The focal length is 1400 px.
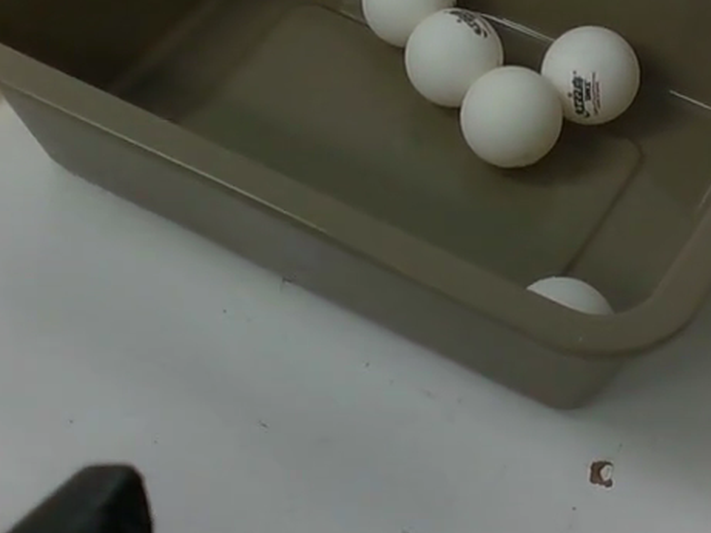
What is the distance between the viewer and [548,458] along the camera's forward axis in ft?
1.582

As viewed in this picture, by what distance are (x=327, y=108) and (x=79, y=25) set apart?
10.5 centimetres

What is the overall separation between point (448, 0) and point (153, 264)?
0.549 feet

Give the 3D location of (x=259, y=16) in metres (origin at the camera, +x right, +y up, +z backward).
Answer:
(-0.043, 0.112, -0.629)

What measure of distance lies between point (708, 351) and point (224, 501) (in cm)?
18.1

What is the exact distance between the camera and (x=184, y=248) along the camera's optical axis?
55.0 cm

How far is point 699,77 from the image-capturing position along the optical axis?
57.6 cm

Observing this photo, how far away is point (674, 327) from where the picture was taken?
399mm

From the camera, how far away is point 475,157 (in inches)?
22.34

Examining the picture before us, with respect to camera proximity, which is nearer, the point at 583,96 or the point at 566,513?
the point at 566,513

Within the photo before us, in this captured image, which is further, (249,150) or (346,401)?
(249,150)

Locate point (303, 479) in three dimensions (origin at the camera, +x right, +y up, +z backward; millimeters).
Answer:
(-17, -72, -483)

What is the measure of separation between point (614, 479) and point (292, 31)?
258 mm

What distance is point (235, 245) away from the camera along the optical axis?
534 mm

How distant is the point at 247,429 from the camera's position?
0.497 metres

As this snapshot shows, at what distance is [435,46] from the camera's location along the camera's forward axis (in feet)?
1.821

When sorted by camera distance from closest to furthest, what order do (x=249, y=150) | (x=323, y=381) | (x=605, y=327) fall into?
(x=605, y=327), (x=323, y=381), (x=249, y=150)

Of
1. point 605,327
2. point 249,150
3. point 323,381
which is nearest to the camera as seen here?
point 605,327

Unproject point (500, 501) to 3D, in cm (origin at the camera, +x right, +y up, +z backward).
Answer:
(4.9, -7.9, -47.3)

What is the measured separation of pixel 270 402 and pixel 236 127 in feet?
0.449

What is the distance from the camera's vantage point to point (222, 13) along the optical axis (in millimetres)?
632

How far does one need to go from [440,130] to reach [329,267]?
114mm
